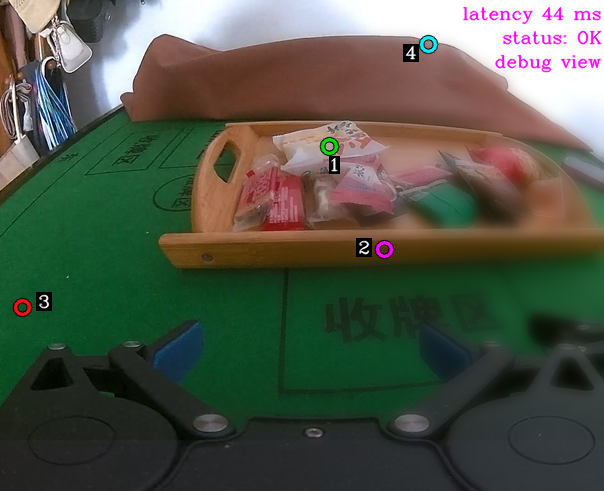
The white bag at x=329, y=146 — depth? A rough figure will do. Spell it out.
twenty-eight centimetres
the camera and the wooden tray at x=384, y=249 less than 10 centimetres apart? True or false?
false
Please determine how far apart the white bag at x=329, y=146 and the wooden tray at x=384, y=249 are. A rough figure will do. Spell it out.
eleven centimetres
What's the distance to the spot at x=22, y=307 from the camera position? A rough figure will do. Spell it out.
nineteen centimetres
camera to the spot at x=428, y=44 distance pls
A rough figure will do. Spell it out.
fifty-six centimetres
